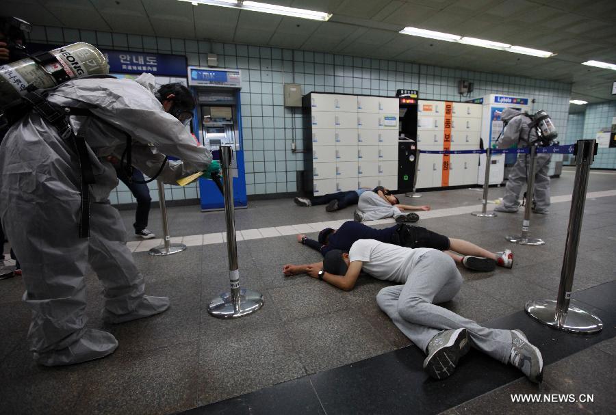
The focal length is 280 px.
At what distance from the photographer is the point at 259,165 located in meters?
5.54

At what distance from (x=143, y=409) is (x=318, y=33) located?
204 inches

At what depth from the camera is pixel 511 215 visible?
3.99 metres

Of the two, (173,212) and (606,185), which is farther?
(606,185)

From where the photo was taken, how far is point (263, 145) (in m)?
5.48

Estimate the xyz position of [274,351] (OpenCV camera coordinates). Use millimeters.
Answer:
(-158, 669, 1308)

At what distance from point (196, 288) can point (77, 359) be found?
785 millimetres

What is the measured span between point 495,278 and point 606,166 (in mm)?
15171

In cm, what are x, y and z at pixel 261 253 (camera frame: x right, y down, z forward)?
(-44, 43, 266)

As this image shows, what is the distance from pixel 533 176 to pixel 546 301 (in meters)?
1.56

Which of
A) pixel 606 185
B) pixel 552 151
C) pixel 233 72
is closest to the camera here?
pixel 552 151

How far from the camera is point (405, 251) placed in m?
1.77

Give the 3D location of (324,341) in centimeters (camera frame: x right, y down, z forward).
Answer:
(8, 65, 137)

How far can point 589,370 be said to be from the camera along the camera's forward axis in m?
1.13

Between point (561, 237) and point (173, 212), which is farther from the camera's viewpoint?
point (173, 212)

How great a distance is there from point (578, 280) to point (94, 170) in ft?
9.85

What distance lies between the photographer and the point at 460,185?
6.72m

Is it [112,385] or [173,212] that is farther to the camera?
[173,212]

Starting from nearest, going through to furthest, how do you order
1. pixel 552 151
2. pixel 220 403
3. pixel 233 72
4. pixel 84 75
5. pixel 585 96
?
pixel 220 403
pixel 84 75
pixel 552 151
pixel 233 72
pixel 585 96

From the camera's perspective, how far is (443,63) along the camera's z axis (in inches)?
251

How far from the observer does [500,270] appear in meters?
2.14

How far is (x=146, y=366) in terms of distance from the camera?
4.04 ft

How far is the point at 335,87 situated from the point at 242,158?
2596 millimetres
